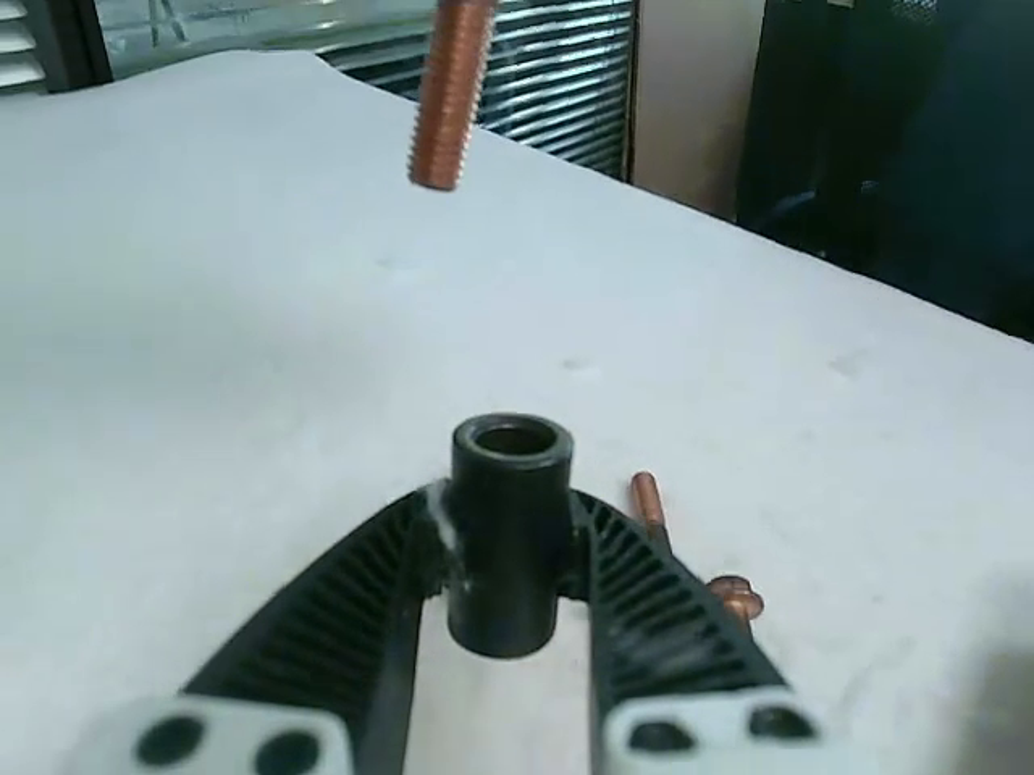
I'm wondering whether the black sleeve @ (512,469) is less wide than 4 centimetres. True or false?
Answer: True
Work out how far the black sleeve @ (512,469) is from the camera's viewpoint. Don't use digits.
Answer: Eleven centimetres
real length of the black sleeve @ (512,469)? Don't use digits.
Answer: Four centimetres
